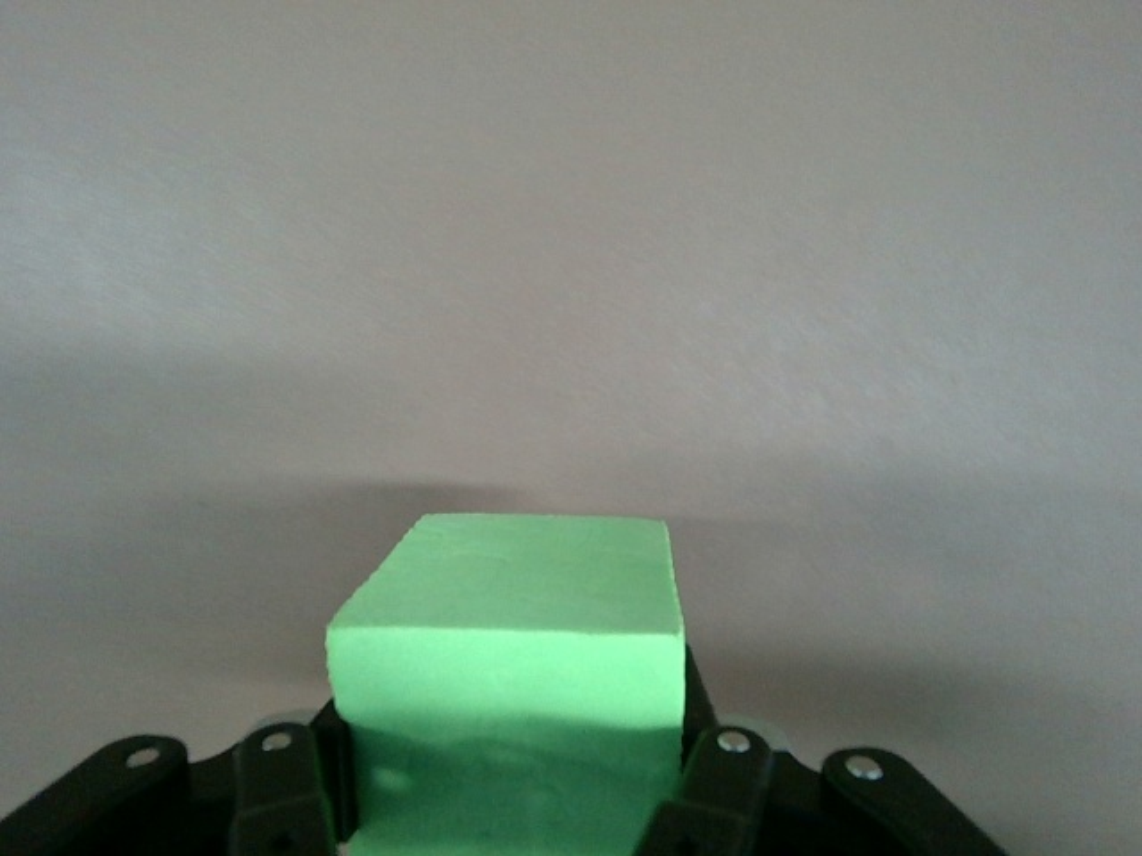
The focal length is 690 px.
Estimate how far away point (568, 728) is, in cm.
11.7
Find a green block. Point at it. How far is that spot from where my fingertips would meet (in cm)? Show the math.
Where the fingertips would meet: pixel (533, 697), depth: about 16.4 cm
Green block: pixel (509, 651), depth: about 11.5 cm
Ahead = object depth - fingertip depth = 11.5 - 16.4 = -4.9 cm
Right of the fingertips: about -0.1 cm
Down from the fingertips: about -2.6 cm
Total distance = sqrt(ahead^2 + right^2 + down^2) = sqrt((-4.9)^2 + (-0.1)^2 + (-2.6)^2) = 5.5 cm
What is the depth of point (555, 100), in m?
0.232
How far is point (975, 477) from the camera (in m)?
0.261
